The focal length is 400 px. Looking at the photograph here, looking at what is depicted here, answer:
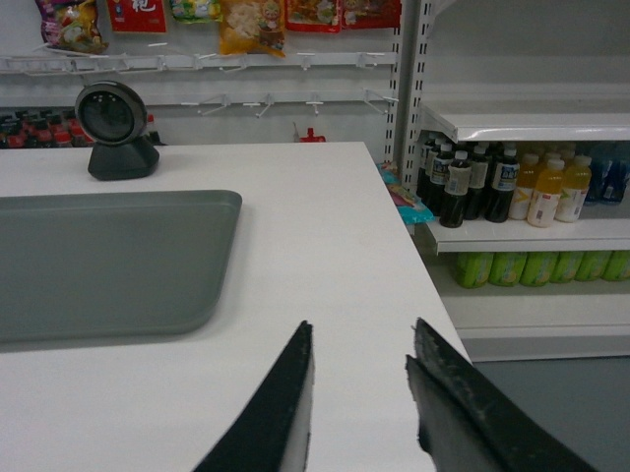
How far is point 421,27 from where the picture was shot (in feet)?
3.63

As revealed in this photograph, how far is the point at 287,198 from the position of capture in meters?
0.54

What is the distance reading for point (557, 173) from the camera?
104.3 centimetres

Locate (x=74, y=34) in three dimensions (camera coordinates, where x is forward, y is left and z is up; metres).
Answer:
(1.007, 0.637, 0.538)

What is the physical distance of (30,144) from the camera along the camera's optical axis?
101.9 centimetres

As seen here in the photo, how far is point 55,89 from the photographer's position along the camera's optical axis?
1126mm

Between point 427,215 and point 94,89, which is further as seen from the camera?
point 427,215

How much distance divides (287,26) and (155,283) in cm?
92.2

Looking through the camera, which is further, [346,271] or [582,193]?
[582,193]

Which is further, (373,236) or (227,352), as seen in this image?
(373,236)

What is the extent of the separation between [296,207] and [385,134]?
0.84m

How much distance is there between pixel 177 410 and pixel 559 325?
1191mm

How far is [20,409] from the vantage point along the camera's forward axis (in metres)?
0.25

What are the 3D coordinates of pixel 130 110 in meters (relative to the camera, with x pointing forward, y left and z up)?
(0.567, 0.277, 0.192)

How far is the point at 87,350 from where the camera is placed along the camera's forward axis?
0.29 meters

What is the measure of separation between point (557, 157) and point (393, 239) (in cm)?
87.0

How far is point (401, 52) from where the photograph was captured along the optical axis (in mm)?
1144
